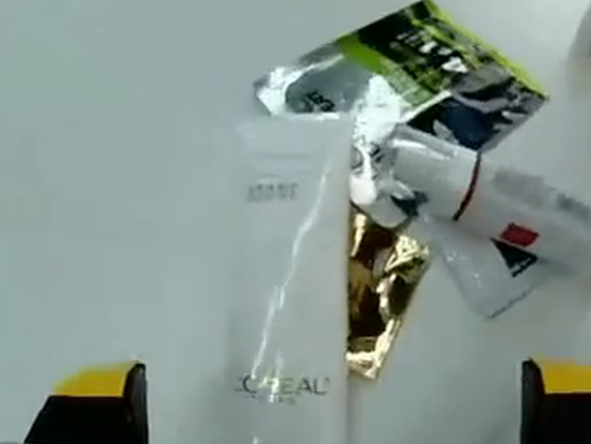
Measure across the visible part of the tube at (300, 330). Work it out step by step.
Actual size: about 4.5 cm
Edge pixels: (231, 329), (348, 332)
Size in the image = sqrt((348 - 231)^2 + (332 - 329)^2) = 117 px
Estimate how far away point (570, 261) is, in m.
0.155
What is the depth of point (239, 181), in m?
0.183
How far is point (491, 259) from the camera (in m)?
0.170
